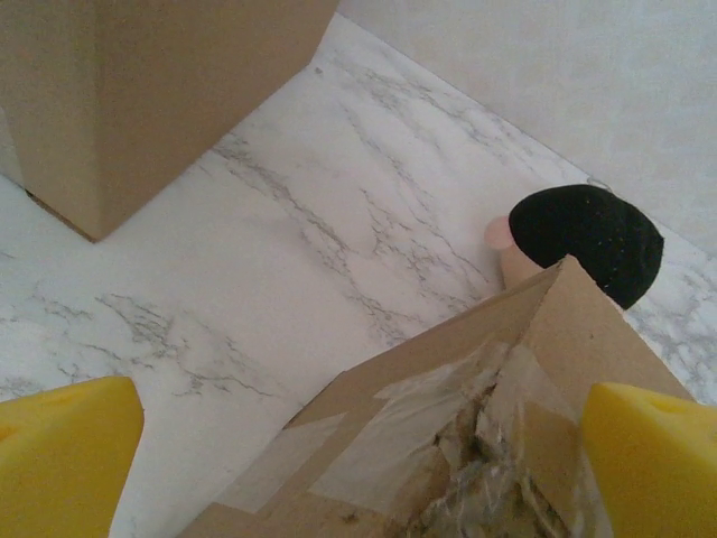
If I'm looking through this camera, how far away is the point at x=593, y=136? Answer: ~448 mm.
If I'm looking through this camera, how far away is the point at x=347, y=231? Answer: ~304 mm.
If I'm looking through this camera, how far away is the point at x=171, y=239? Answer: ~245 mm.
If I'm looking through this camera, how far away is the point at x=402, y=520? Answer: ~72 mm.
